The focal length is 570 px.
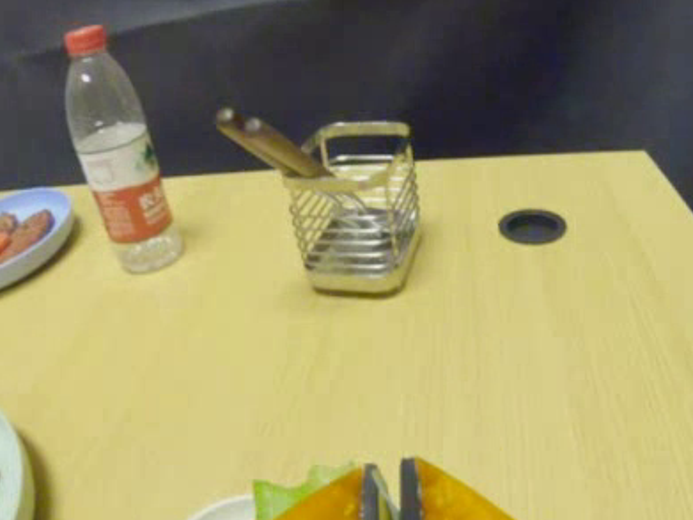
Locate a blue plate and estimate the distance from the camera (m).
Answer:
[41,254], 0.505 m

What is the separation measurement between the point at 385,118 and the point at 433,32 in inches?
5.64

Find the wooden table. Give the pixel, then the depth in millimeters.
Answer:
[599,405], 289 millimeters

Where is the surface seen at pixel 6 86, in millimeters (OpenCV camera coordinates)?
(-551, -299, 748)

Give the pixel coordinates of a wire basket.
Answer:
(355, 220)

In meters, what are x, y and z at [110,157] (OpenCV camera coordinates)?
(-0.193, -0.091, 0.428)

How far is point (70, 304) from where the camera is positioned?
1.498 ft

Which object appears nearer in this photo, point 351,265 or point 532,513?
point 532,513

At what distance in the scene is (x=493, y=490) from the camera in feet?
0.842

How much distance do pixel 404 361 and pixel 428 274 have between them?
3.90 inches

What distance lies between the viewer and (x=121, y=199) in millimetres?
451

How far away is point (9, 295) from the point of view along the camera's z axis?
1.584ft

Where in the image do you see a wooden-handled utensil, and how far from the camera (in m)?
(268, 142), 0.322 m

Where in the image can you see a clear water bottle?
[121, 157]

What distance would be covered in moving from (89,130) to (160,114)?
36.9 cm

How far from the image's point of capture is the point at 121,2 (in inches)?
26.56

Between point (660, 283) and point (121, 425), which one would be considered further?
point (660, 283)

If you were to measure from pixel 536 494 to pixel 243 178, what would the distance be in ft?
1.635

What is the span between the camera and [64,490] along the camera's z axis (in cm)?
28.3

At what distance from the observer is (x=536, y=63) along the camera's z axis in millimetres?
655

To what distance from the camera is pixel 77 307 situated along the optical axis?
0.452 meters

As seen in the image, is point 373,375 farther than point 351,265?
No
